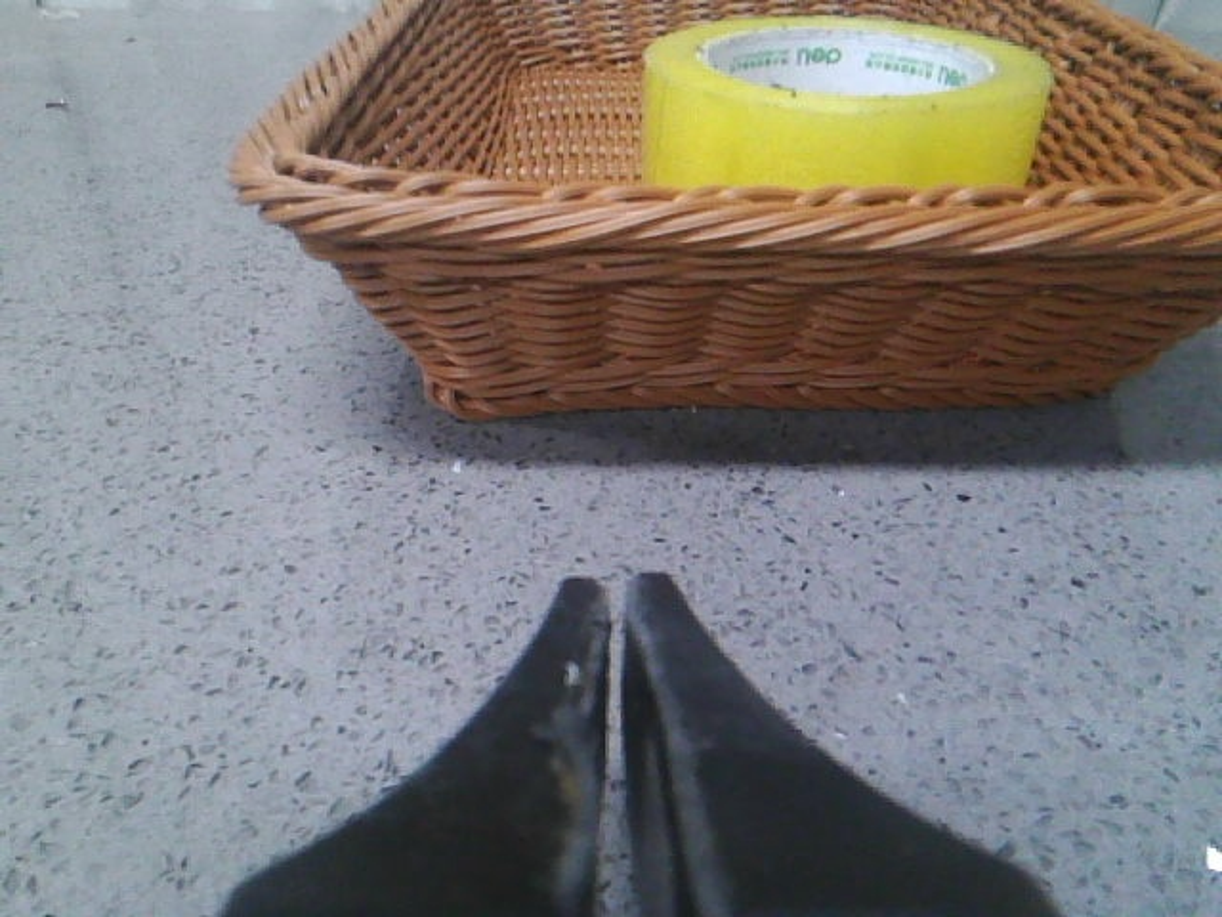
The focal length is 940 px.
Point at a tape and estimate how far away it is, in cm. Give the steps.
Pixel: (783, 100)
Endpoints: (646, 102), (1045, 102)
Size in pixels = 1045 − 646 = 399 px
Physical size ≈ 10.1 cm
Depth = focal length × physical size ÷ size in pixels = 940 × 10.1 ÷ 399 = 23.8 cm
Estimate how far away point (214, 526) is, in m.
0.203
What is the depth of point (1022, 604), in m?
0.186
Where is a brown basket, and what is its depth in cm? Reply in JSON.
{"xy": [447, 157], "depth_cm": 30.8}
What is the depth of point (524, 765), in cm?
6.8
